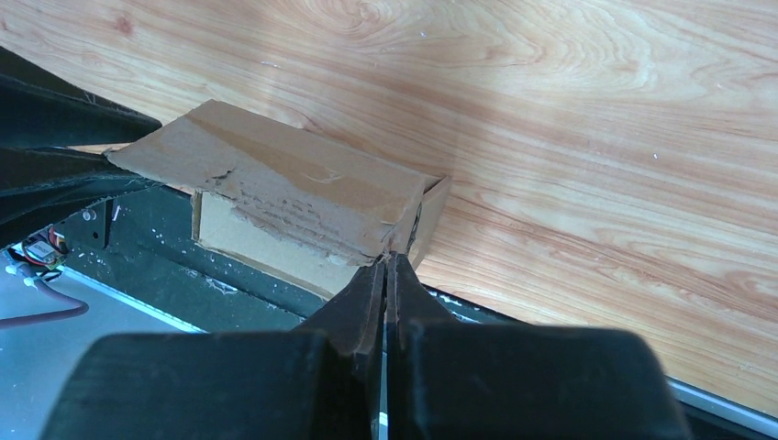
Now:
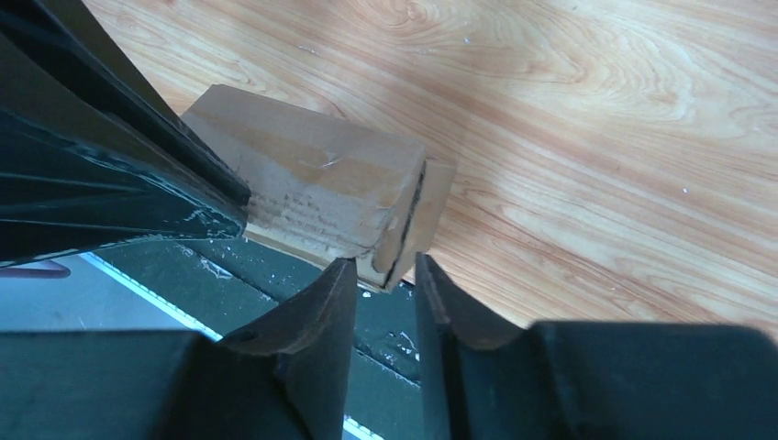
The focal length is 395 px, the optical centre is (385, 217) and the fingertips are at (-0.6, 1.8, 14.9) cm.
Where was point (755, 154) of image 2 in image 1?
[719, 111]
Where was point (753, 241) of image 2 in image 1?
[726, 197]
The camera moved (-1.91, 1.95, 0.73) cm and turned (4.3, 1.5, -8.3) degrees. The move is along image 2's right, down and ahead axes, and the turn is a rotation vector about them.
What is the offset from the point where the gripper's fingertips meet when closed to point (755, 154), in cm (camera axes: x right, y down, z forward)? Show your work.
Match in image 1: (719, 111)
Lens distortion: small
Without the rotation = (719, 111) rotated by (-4.3, -1.5, 8.3) degrees = (707, 191)
Disparity in x = 707 - 755 = -48 px
Pixels from centre = 707 - 385 = 322 px
Depth = (focal length * move right - pixels from centre * move ahead) / disparity = (395 * (-1.91) - 322 * 0.73) / (-48) = (-754.45 - 235.06) / (-48) = -989.51 / (-48) = 20.6 cm
Right of the camera ≈ 19.6 cm
Down from the camera ≈ -3.4 cm
Offset = (right, down, depth) - fingertips = (19.6, -3.4, 20.6) - (-0.6, 1.8, 14.9) = (20.2, -5.2, 5.7) cm
Between the fingers? no
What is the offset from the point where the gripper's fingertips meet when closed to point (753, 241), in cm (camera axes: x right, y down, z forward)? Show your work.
Match in image 1: (726, 197)
Lens distortion: small
Without the rotation = (726, 197) rotated by (-4.3, -1.5, 8.3) degrees = (707, 274)
Disparity in x = 707 - 753 = -46 px
Pixels from centre = 707 - 385 = 322 px
Depth = (focal length * move right - pixels from centre * move ahead) / disparity = (395 * (-1.91) - 322 * 0.73) / (-46) = (-754.45 - 235.06) / (-46) = -989.51 / (-46) = 21.5 cm
Right of the camera ≈ 20.3 cm
Down from the camera ≈ 1.3 cm
Offset = (right, down, depth) - fingertips = (20.3, 1.3, 21.5) - (-0.6, 1.8, 14.9) = (20.9, -0.5, 6.6) cm
Between the fingers? no
